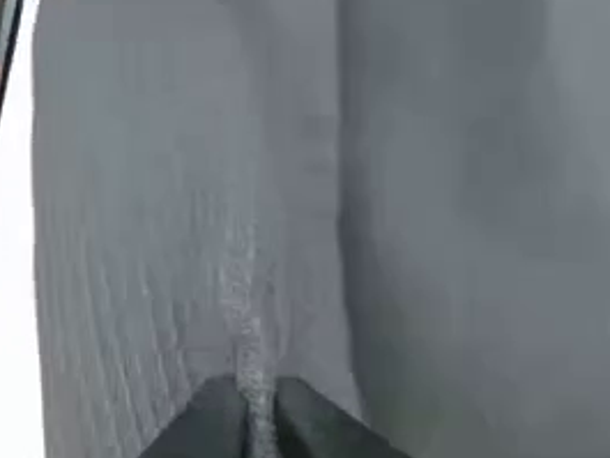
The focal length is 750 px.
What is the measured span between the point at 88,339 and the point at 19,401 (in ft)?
0.28

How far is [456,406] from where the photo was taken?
0.14 meters

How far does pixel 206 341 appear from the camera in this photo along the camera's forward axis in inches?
4.36

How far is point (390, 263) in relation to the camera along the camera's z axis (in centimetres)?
15.9

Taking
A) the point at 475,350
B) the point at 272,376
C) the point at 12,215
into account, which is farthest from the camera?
the point at 12,215

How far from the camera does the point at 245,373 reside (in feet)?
0.35

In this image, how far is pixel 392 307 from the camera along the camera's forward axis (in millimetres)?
154

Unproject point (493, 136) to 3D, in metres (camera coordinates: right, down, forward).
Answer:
(0.040, -0.020, 0.171)

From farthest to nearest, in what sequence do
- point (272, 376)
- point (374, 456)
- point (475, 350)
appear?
point (475, 350), point (272, 376), point (374, 456)

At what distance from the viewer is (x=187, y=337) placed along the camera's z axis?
112mm

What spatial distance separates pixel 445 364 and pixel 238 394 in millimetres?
60

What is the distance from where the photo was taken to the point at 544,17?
18.2 cm

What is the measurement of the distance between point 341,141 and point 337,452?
112 millimetres

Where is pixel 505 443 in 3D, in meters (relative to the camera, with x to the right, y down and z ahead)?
(0.034, 0.038, 0.134)

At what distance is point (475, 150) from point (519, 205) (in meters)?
0.02

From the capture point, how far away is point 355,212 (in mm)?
169

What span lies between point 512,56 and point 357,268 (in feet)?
0.20

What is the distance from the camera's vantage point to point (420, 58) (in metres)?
0.19

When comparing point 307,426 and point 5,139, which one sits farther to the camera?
point 5,139

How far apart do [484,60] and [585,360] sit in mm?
77

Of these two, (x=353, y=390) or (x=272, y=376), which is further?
(x=353, y=390)

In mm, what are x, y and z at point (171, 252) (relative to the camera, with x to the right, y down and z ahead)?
(-23, 4, 124)
